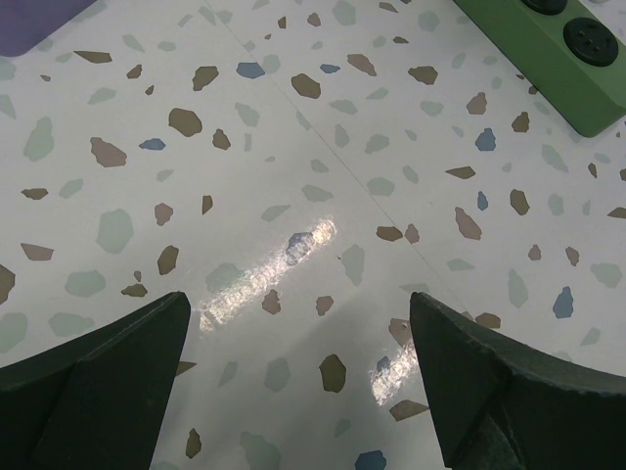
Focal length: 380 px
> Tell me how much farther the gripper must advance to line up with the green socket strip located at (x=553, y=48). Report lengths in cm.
16cm
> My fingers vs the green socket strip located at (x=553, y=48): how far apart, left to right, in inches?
6in right
